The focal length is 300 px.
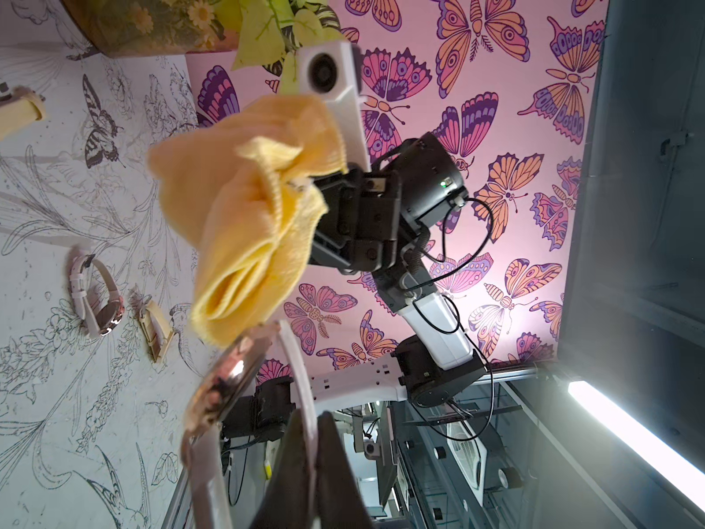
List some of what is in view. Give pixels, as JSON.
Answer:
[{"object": "watch", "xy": [221, 393]}]

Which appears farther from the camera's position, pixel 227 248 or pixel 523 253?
pixel 523 253

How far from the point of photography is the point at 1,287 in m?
0.165

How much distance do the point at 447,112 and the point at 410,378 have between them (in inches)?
22.12

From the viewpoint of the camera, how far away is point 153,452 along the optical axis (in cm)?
31.8

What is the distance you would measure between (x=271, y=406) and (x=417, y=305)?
0.304m

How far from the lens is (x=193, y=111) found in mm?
569

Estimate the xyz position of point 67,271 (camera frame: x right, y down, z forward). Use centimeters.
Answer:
(-24.0, 0.6, 22.0)

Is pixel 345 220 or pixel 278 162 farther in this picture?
pixel 345 220

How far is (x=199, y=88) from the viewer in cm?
61.3

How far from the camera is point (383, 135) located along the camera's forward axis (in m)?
0.706

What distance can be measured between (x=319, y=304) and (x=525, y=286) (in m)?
0.580

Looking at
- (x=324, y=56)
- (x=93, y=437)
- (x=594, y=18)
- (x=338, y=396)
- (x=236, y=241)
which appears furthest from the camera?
(x=594, y=18)

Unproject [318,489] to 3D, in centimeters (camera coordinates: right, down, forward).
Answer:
(-0.8, 4.7, 6.6)

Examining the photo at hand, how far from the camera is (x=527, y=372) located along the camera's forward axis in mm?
973

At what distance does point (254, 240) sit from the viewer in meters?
0.108

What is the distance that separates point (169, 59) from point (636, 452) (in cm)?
121.4

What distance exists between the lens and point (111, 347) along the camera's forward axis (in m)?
0.264
